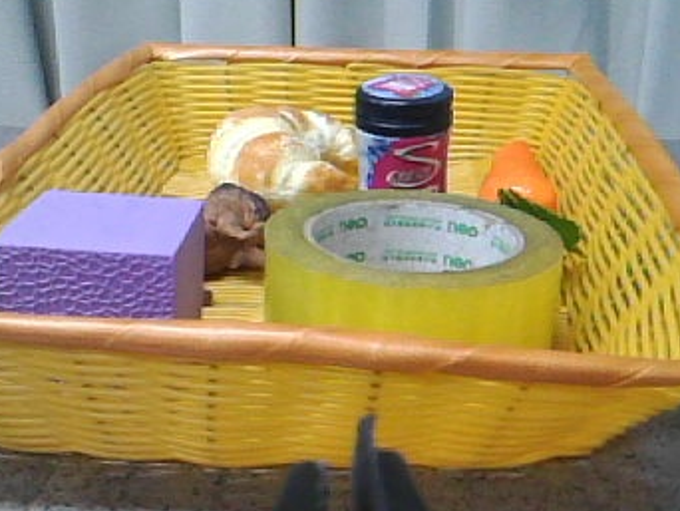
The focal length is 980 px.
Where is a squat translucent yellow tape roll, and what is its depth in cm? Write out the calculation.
Position in the image: (378, 279)
Opposite edges: (267, 247), (559, 278)
Size in the image = √((559 − 267)² + (278 − 247)²) = 294 px
True size ≈ 10.2 cm
Distance = focal length × true size ÷ size in the image = 980 × 10.2 ÷ 294 = 34.0 cm
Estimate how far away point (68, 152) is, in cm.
49.8
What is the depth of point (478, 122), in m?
0.61
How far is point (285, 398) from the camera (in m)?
0.29
